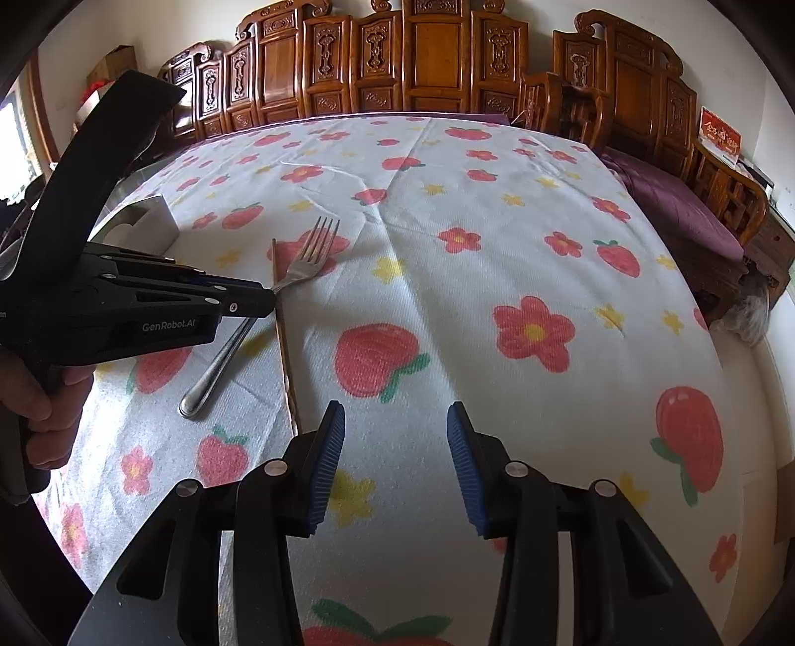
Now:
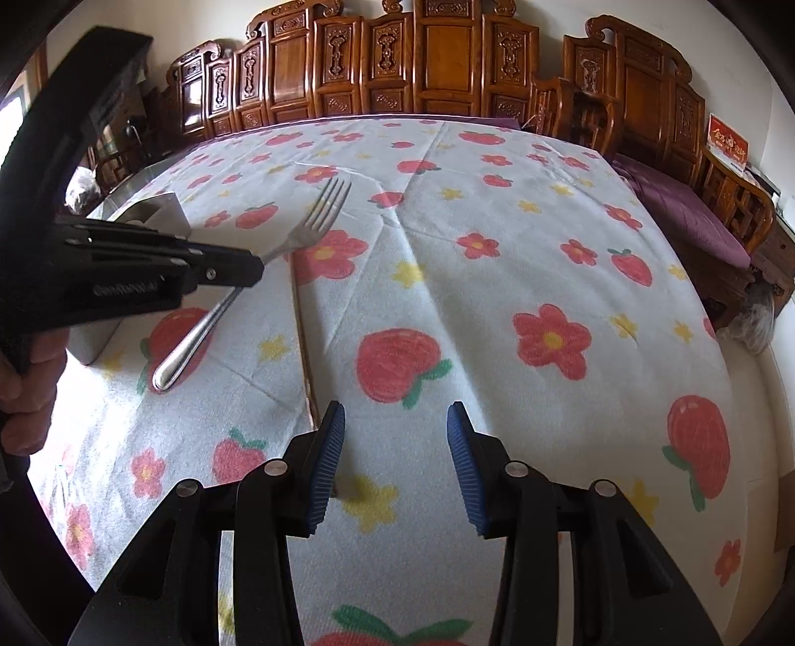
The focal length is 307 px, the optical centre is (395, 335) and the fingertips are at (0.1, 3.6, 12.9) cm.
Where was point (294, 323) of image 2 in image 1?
[275, 320]
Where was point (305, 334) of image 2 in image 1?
[285, 330]
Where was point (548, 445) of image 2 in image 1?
[529, 438]
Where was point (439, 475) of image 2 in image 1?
[415, 468]
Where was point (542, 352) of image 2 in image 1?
[523, 344]
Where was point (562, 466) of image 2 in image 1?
[544, 459]
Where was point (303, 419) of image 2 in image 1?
[283, 414]
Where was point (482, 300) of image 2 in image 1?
[462, 293]
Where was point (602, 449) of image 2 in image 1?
[587, 442]
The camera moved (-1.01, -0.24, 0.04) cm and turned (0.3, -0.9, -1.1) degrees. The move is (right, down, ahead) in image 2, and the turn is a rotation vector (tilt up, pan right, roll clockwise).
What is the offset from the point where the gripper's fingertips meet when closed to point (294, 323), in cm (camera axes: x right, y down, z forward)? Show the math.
Match in image 1: (275, 320)
Lens distortion: too large to triangulate
Depth ≈ 19.1 cm
Right of the camera ≈ -6.6 cm
Down from the camera ≈ -0.8 cm
From the fingertips = (right, down, depth) - fingertips = (-6.6, -0.8, 19.1) - (0.1, 3.6, 12.9) = (-6.7, -4.4, 6.2) cm
Between the fingers? no
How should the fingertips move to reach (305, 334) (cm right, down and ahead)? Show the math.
Match in image 1: (285, 330)
Lens distortion: too large to triangulate
Depth ≈ 18.5 cm
Right of the camera ≈ -5.6 cm
Down from the camera ≈ -0.1 cm
From the fingertips = (right, down, depth) - fingertips = (-5.6, -0.1, 18.5) - (0.1, 3.6, 12.9) = (-5.7, -3.7, 5.6) cm
Between the fingers? no
